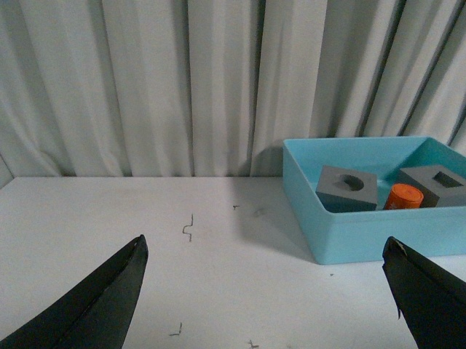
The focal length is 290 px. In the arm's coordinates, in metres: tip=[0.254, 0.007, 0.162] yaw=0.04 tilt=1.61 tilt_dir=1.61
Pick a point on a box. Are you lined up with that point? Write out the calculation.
Box: pixel (346, 236)
Where the gripper would land, going straight down: below the picture
Error right in the picture ≈ 0.153 m
Error up in the picture ≈ 0.231 m
Picture right, in the arm's axes = (cos(yaw), sin(yaw)) = (cos(0.04), sin(0.04)) = (0.999, 0.040)
Picture up, in the arm's axes = (-sin(yaw), cos(yaw)) = (-0.040, 0.999)
Move = error right × picture right + error up × picture up = 0.153 × (0.999, 0.040) + 0.231 × (-0.040, 0.999) = (0.144, 0.237) m
Goal = tip + move = (0.254, 0.007) + (0.144, 0.237) = (0.398, 0.244) m
Distance to move = √(0.144² + 0.237²) = 0.277 m
Lined up (within 0.02 m)? 0.277 ≥ 0.02, so no
